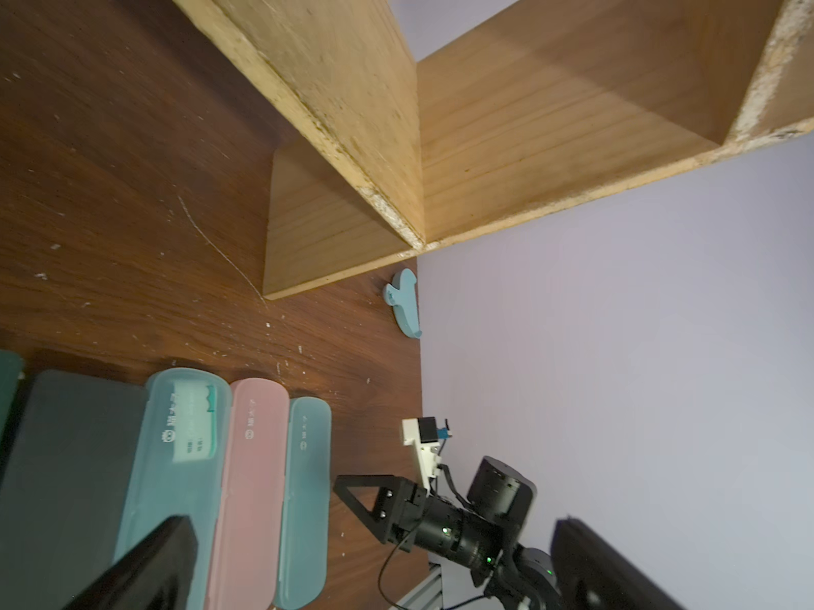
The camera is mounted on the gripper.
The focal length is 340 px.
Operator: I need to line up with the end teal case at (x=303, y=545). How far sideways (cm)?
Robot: Left: 9.4 cm.
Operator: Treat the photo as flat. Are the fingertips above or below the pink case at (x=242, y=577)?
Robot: Above.
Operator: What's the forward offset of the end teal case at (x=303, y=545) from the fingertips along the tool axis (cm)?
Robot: 19.0 cm.
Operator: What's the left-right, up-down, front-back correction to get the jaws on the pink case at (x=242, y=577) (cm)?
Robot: Left: 13.6 cm / down: 25.7 cm / forward: 13.2 cm.
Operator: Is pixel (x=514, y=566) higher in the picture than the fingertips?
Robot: No.
